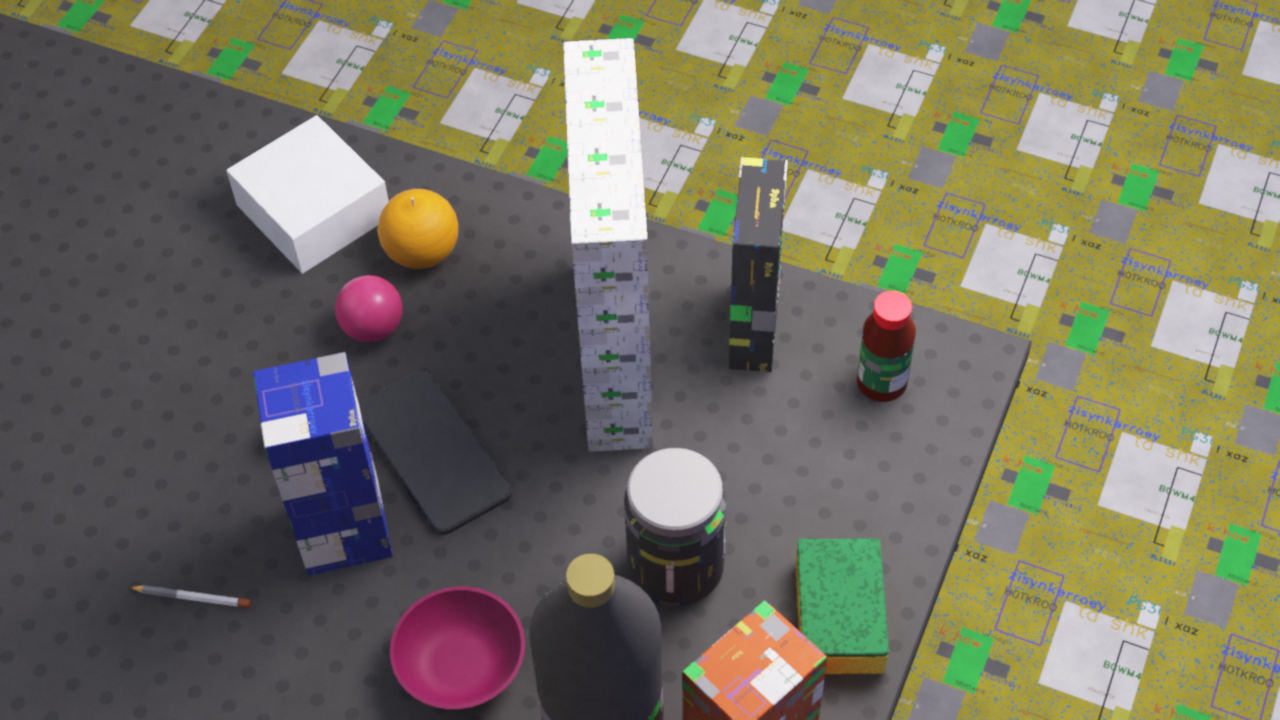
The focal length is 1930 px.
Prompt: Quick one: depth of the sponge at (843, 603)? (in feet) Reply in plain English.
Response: The sponge at (843, 603) appears at a camera distance of 5.0 feet.

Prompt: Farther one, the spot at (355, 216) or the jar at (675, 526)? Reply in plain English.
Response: Of the spot at (355, 216) and the jar at (675, 526), the more remote from the camera is the spot at (355, 216).

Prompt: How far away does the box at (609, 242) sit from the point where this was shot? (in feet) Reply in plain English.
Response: Looking through the camera, the box at (609, 242) is about 4.6 feet away.

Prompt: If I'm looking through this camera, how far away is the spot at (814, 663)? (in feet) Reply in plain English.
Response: From the lens, the spot at (814, 663) is about 4.5 feet away.

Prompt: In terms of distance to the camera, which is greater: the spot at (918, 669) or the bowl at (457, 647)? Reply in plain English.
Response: Of the spot at (918, 669) and the bowl at (457, 647), the one farther from the camera is the spot at (918, 669).

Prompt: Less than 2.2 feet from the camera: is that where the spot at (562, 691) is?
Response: no

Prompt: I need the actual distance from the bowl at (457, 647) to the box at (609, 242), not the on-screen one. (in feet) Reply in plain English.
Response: The segment joining the bowl at (457, 647) and the box at (609, 242) has a length of 1.2 feet.

